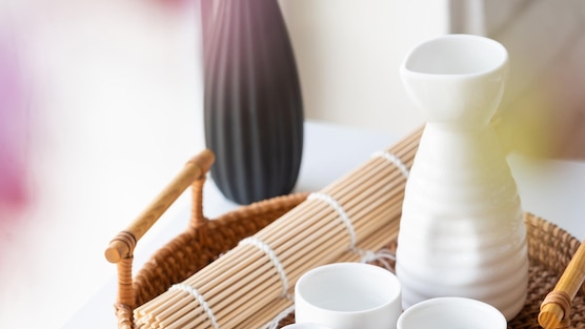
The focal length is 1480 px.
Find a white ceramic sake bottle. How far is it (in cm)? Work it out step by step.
Position in the image: (461, 180)
Endpoints: (452, 35), (467, 295)
Span in pixels = √((467 − 452)² + (295 − 35)²) = 260 px
Physical span ≈ 13.3 cm
Depth = focal length × physical span ÷ span in pixels = 1480 × 13.3 ÷ 260 = 75.7 cm
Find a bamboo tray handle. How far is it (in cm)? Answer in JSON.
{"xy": [571, 286], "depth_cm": 69.8}
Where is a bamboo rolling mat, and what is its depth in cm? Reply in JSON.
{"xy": [275, 265], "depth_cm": 81.4}
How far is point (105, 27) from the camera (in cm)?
98.2
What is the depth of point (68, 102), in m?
0.971
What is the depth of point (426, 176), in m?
0.756
